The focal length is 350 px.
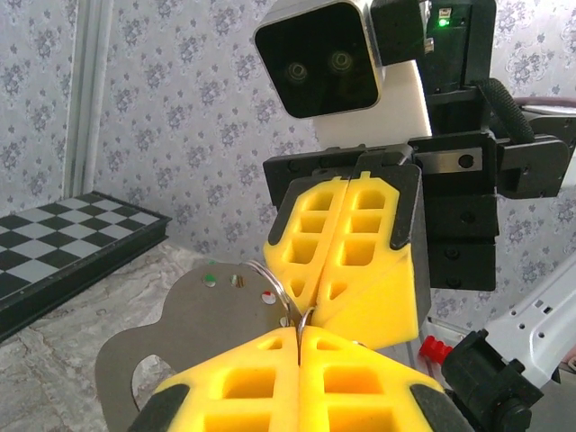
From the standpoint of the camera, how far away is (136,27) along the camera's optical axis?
66.9 cm

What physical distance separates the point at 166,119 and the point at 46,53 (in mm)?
223

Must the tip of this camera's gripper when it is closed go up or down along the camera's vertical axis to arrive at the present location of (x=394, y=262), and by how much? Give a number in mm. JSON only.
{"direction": "up", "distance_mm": 22}

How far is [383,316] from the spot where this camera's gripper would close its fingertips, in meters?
0.029

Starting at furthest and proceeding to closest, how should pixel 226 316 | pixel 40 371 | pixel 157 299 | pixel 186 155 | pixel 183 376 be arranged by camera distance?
1. pixel 186 155
2. pixel 157 299
3. pixel 40 371
4. pixel 226 316
5. pixel 183 376

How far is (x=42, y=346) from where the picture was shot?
0.395 m

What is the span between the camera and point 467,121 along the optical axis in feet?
0.703

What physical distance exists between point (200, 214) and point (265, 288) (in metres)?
0.678

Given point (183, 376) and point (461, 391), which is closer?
point (183, 376)

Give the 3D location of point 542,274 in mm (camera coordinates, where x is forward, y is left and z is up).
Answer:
(664, -475, -109)

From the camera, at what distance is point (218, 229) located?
75.8cm

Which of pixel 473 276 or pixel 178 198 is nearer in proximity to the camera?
pixel 473 276

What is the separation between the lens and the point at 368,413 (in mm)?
58

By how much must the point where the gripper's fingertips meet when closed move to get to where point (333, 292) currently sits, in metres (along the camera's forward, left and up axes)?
(0.013, -0.011, 0.012)

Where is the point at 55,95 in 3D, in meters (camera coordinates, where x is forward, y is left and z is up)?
(0.659, 0.448, 0.228)

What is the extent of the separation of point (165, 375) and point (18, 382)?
140 millimetres

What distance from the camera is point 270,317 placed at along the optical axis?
10.7 cm

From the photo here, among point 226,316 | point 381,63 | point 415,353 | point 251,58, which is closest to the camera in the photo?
point 226,316

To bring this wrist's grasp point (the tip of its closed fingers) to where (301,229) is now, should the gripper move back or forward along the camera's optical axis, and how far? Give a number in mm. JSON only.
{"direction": "forward", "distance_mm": 37}

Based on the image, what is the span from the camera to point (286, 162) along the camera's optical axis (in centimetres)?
16.6

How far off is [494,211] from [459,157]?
26 mm

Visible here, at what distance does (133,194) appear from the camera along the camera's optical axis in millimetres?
772

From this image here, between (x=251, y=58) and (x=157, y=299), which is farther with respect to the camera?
(x=251, y=58)

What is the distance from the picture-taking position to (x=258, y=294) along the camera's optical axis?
0.107 m

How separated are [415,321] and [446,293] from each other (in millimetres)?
661

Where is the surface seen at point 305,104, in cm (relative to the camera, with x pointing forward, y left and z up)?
(14.8, -0.6, 4.7)

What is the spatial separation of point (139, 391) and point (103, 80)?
610 mm
